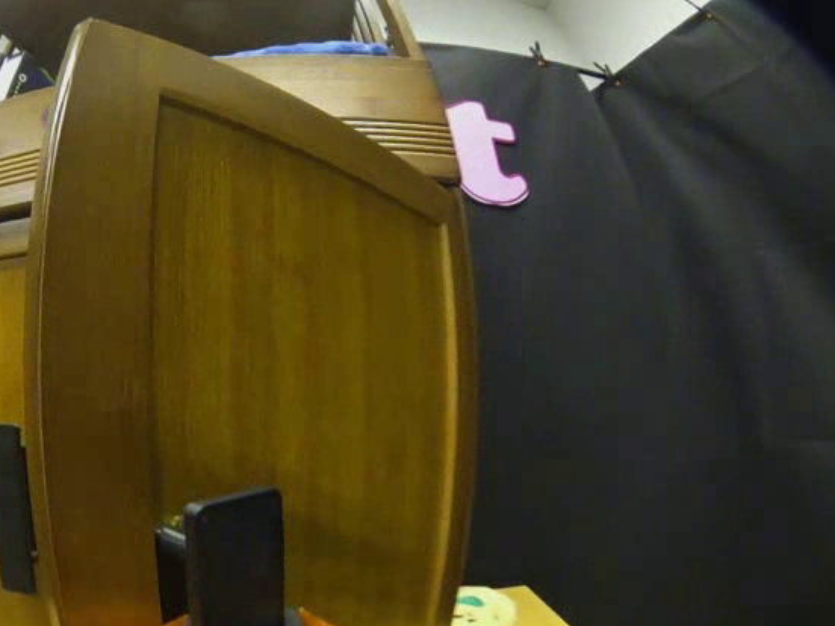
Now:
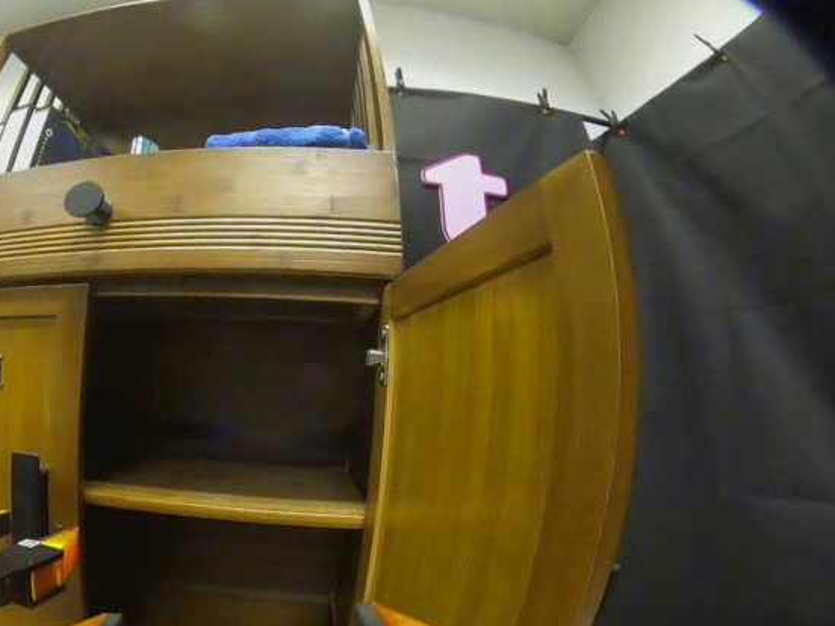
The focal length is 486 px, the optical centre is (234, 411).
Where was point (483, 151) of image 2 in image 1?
[485, 100]
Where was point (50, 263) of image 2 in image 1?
[20, 193]
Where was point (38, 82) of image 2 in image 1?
[9, 42]
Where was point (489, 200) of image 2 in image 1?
[497, 145]
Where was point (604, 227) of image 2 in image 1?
moved
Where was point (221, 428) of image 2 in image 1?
hidden
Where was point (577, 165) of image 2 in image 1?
moved
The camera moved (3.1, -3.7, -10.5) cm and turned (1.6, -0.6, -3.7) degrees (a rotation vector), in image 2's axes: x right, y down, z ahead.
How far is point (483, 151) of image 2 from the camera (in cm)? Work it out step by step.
Same point in image 1: (485, 100)
Lens distortion: too large to triangulate
Depth by eye ≈ 92.5 cm
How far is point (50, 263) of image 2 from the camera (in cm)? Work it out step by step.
Same point in image 1: (20, 193)
Lens distortion: too large to triangulate
Depth by eye ≈ 45.3 cm
